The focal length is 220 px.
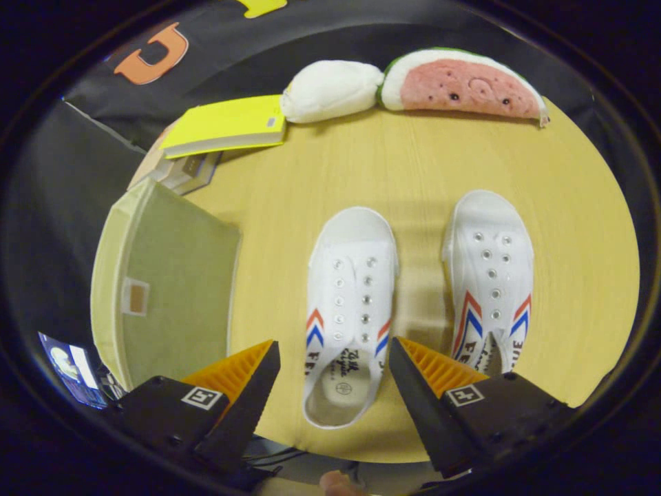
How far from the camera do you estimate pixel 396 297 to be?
0.20 meters

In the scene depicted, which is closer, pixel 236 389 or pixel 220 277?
pixel 236 389

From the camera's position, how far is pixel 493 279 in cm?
14.6

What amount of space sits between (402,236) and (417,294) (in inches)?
2.79

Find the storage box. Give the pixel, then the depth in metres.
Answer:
(177, 290), 0.198 metres

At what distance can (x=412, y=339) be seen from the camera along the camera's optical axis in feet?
0.60

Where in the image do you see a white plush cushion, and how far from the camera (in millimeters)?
(331, 89), 243 millimeters

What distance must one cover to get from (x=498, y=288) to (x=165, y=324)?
1.061ft

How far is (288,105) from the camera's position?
28.6 cm

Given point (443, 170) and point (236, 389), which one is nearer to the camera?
point (236, 389)

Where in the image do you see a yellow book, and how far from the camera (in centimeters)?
(228, 122), 31.9 centimeters

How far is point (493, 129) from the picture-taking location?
22.3cm

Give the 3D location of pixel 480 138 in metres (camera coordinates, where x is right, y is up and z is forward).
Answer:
(0.217, 0.185, 0.227)

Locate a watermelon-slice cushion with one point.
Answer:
(463,84)

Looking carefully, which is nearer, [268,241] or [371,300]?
[371,300]

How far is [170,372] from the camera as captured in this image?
157mm

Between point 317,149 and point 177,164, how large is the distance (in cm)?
28.6

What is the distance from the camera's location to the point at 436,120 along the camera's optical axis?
0.26 m

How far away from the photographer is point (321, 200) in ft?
0.91

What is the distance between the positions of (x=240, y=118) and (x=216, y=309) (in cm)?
38.1

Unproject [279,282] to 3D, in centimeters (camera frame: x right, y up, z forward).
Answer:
(-6.0, -4.6, 25.4)

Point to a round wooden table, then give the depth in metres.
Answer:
(411,171), 0.248 metres
